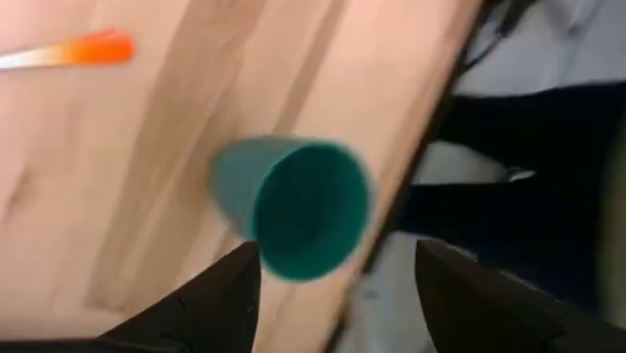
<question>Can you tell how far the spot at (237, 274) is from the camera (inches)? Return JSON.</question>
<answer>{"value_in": 3.2}</answer>
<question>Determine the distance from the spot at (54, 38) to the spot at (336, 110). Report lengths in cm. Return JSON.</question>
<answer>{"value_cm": 19.6}</answer>
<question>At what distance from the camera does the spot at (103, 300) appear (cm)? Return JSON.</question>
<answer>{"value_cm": 26.3}</answer>
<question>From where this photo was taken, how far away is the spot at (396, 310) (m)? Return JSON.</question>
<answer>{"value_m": 0.412}</answer>
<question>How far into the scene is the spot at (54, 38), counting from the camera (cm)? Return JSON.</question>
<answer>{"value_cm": 22.0}</answer>
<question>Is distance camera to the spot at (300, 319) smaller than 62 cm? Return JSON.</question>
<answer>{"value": true}</answer>
